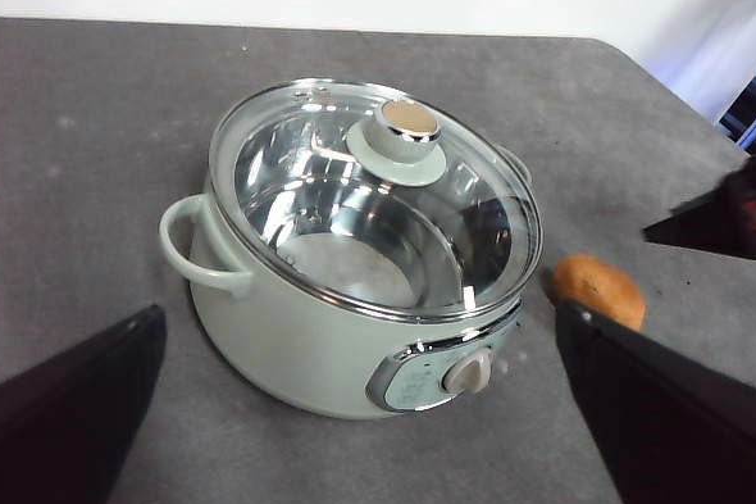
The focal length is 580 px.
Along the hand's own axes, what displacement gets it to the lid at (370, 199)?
0.3 inches right, then 4.2 inches down, then 14.6 inches forward
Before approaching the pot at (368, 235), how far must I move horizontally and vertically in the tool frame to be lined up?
0.2 inches right, then 5.7 inches down
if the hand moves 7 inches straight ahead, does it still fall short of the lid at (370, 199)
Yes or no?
Yes
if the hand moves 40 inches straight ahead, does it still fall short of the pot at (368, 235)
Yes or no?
No
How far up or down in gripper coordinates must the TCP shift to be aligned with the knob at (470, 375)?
6.2 inches down
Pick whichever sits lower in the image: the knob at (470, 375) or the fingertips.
The knob at (470, 375)
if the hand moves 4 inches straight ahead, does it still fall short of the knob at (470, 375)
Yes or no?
Yes
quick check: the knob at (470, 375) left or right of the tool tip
Right
